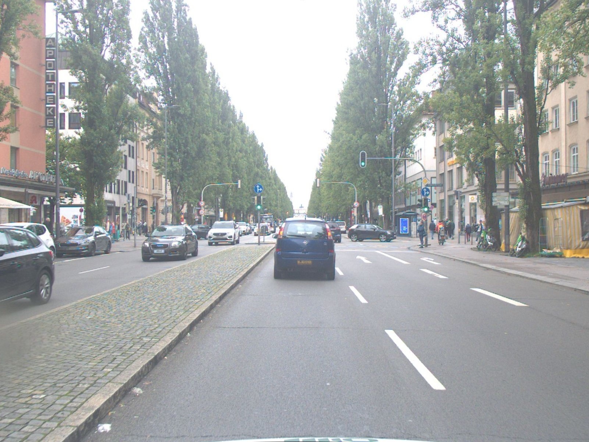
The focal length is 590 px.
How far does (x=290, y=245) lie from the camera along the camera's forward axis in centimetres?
1539

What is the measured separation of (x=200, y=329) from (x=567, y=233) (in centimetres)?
2188

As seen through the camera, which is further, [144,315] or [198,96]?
[198,96]

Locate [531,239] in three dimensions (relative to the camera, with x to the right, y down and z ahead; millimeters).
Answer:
(10740, 804, 26836)

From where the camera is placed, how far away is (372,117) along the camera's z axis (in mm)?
73331

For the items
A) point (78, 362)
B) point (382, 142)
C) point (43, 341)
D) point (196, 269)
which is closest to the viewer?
point (78, 362)

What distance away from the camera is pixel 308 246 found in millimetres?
15329

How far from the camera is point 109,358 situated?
5956 mm

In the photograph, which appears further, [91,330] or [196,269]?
[196,269]

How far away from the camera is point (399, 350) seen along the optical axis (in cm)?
700

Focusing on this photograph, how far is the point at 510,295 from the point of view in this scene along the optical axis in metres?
12.7

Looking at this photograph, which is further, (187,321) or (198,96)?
(198,96)

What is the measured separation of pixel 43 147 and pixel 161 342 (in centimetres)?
4491

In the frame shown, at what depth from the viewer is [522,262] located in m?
22.7

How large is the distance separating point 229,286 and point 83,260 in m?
15.5

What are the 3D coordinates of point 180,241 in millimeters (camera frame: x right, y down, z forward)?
(-4701, 796, 24581)

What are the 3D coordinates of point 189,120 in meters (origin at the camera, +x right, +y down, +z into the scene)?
(-13.50, -12.30, 76.33)

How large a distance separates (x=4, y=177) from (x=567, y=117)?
38379 mm

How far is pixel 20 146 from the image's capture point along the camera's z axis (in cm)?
4360

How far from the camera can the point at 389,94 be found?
244ft

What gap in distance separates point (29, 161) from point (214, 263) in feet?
102

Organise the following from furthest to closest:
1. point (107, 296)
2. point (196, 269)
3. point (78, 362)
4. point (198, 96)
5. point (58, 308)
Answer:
point (198, 96)
point (196, 269)
point (107, 296)
point (58, 308)
point (78, 362)

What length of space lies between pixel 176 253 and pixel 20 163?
25.0 meters
